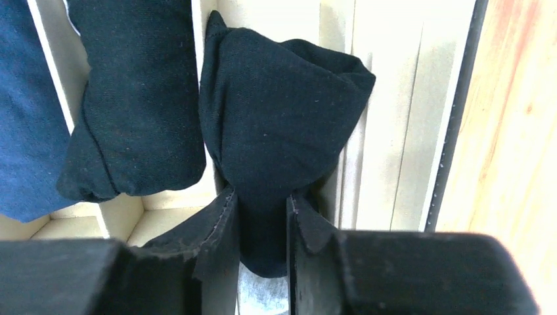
gripper axis vs the black roll at (134, 99): inside 5 centimetres?
A: No B: Yes
A
Is 20 centimetres more than the distance from the fingertips to the dark blue cloth at (26, 112)?
A: No B: Yes
B
The distance from the gripper fingertips to the underwear at (282, 125) is what?
A: 5.2 centimetres B: 9.0 centimetres
A
